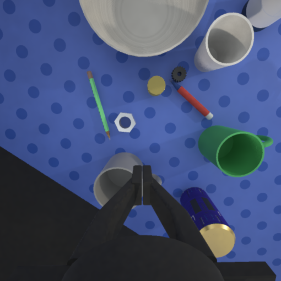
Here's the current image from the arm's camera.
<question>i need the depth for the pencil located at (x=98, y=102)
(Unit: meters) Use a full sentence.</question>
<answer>The z-distance from the camera to the pencil located at (x=98, y=102) is 0.313 meters.</answer>
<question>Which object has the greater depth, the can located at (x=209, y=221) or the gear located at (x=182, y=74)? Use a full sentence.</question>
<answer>Between the can located at (x=209, y=221) and the gear located at (x=182, y=74), the one lying at greater depth is the gear.</answer>
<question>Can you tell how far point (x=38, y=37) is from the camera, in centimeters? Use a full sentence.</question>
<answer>Point (x=38, y=37) has a depth from the camera of 30.0 centimeters.</answer>
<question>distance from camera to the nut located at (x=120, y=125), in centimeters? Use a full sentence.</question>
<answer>The nut located at (x=120, y=125) sits 31.6 centimeters from the camera.</answer>
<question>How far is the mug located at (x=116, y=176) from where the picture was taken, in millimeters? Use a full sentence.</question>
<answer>Measured from the camera, the mug located at (x=116, y=176) is 353 millimeters away.</answer>
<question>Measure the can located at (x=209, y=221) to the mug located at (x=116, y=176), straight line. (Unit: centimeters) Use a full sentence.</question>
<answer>The real-world distance between the can located at (x=209, y=221) and the mug located at (x=116, y=176) is approximately 20.5 centimeters.</answer>
